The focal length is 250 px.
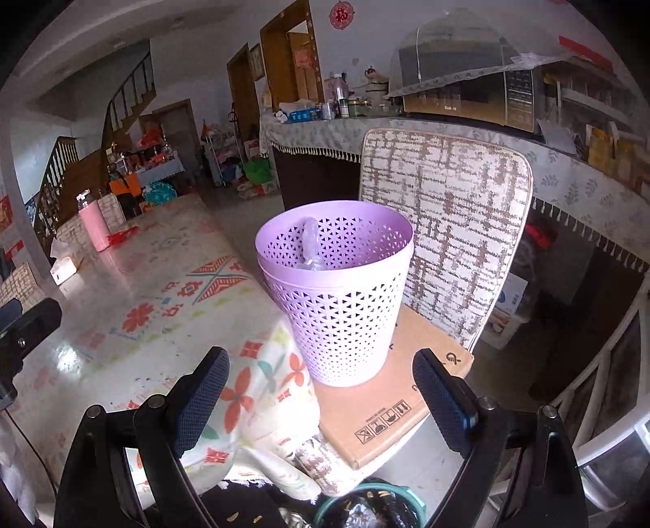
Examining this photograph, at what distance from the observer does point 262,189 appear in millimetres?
3025

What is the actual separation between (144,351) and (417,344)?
1.491 ft

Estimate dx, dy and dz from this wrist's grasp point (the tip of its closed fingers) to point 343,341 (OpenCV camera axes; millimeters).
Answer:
(28, 42, 182)

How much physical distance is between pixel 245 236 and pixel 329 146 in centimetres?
126.0

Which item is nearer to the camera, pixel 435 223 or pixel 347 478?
pixel 347 478

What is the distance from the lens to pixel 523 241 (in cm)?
76.6

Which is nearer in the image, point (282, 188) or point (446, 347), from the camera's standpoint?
point (446, 347)

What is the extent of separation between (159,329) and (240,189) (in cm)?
314.5

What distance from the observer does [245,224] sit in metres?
2.34

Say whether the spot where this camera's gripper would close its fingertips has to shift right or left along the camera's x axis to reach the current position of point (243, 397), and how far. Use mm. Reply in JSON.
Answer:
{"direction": "left", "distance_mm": 60}

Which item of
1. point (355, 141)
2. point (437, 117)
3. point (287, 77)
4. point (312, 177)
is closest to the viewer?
point (437, 117)

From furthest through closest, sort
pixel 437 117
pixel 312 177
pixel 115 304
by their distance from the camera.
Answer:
pixel 312 177, pixel 437 117, pixel 115 304

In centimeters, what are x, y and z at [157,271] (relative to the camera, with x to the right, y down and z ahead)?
(-27.0, -1.5, 34.9)

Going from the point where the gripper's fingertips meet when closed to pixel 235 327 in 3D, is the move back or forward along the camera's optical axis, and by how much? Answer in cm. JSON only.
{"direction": "forward", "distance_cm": 10.1}

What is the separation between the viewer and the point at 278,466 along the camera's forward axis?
0.660ft

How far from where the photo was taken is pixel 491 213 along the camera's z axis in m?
0.36

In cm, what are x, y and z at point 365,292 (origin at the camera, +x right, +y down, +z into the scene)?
(4.7, 1.3, 25.9)

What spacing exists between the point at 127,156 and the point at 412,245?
3.59m

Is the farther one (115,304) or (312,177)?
(312,177)

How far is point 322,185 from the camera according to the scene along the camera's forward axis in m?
1.63

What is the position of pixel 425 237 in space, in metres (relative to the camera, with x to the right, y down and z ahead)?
(0.229, -0.094, 0.506)

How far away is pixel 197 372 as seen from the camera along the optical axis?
0.286 feet

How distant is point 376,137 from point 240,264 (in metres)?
0.45

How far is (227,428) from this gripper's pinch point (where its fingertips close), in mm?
102

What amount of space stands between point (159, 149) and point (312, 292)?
11.600 ft

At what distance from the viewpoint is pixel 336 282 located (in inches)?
9.63

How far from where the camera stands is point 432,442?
2.192 ft
